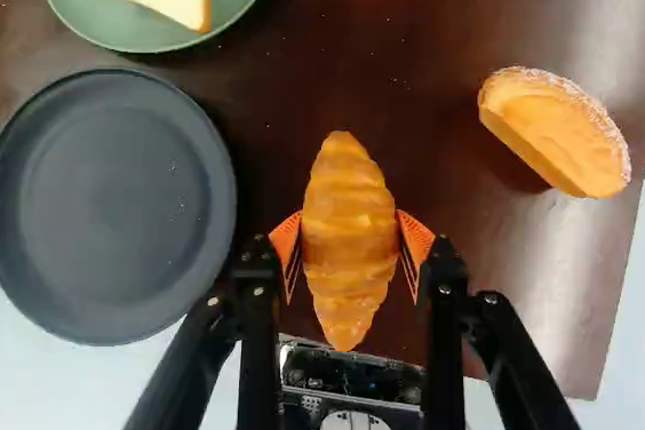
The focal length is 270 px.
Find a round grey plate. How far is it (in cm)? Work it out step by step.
Position in the image: (106, 213)
Opposite edges: (107, 70), (107, 343)
Size in pixels = 343 - 70 = 273 px
Real size ≈ 25.4 cm
Depth = focal length · real size / size in pixels = 270 · 25.4 / 273 = 25.1 cm
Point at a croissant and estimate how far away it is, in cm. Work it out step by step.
Position in the image: (348, 214)
Opposite edges: (344, 132), (355, 346)
Size in pixels = √((355 - 344)² + (346 - 132)²) = 214 px
Real size ≈ 13.8 cm
Depth = focal length · real size / size in pixels = 270 · 13.8 / 214 = 17.4 cm
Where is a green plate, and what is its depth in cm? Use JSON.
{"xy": [106, 20], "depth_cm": 26.2}
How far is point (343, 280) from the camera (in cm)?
16.0
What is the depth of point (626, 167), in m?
0.21
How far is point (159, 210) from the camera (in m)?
0.26
